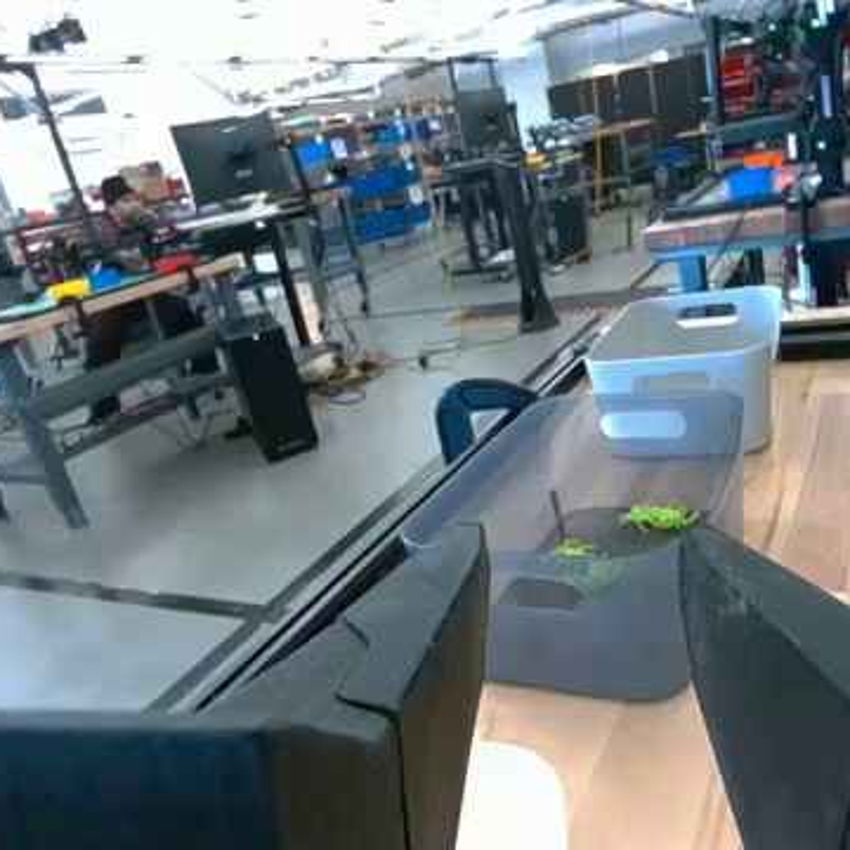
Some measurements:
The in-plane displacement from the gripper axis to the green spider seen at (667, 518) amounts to 79 millimeters to the right and 160 millimeters down.
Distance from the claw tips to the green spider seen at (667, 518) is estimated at 383 millimeters.
